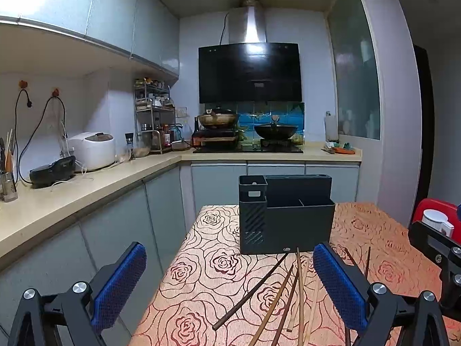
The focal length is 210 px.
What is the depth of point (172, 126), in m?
1.728
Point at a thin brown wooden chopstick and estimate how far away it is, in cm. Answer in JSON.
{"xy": [274, 303], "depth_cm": 29.6}
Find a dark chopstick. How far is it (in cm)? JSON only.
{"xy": [248, 295], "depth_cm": 31.9}
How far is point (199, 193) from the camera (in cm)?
138.9
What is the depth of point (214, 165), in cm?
131.5
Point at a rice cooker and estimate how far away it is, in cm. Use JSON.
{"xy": [94, 152], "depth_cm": 92.5}
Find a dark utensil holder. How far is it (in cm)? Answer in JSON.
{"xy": [285, 213], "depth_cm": 41.0}
